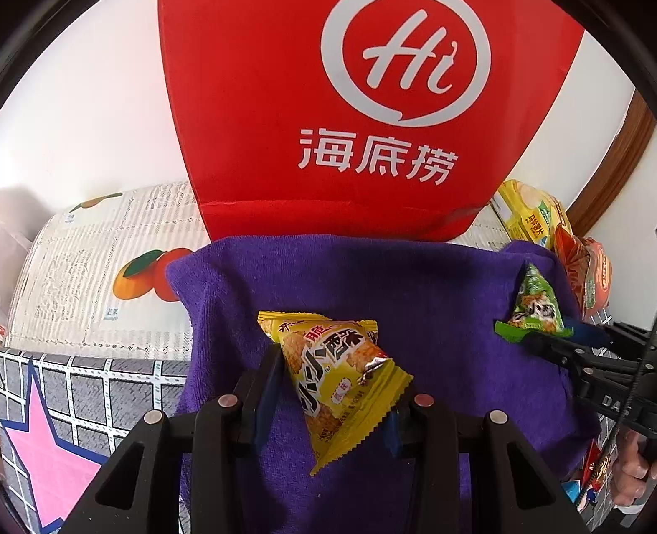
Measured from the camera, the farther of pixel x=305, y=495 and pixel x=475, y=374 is pixel x=475, y=374.
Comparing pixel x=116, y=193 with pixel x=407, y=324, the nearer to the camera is pixel x=407, y=324.
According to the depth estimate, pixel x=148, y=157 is 20.1cm from the camera.
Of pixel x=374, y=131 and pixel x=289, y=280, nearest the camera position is pixel x=374, y=131.
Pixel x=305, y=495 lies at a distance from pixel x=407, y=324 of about 13.0cm.
